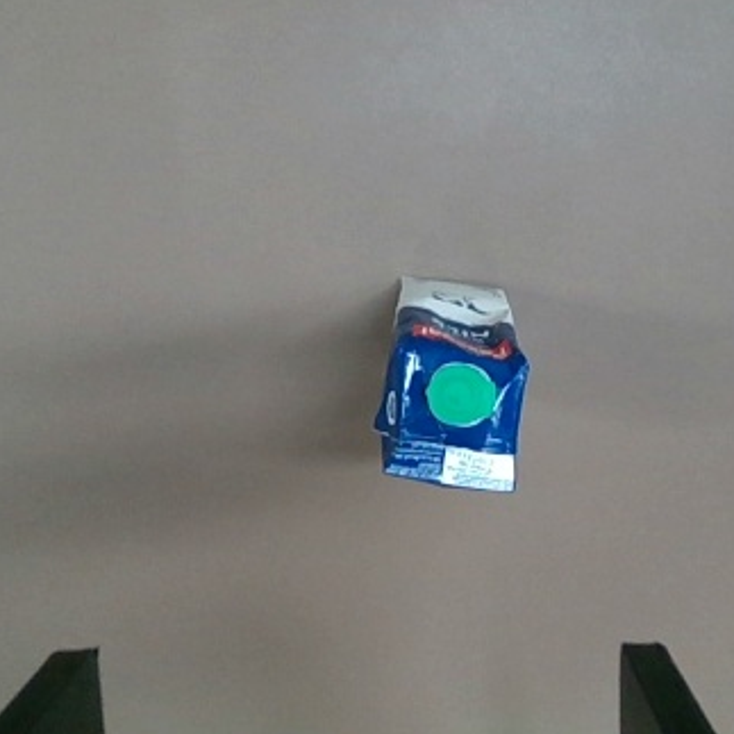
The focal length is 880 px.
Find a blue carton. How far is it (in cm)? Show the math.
Pixel: (446, 421)
Edge pixels: (387, 376), (523, 392)
Apparent size = √((523 - 387)² + (392 - 376)²) = 137 px
Actual size ≈ 7.1 cm
Depth = focal length · actual size / apparent size = 880 · 7.1 / 137 = 45.6 cm
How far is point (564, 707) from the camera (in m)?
0.710
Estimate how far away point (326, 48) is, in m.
0.607
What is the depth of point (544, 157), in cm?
62.6
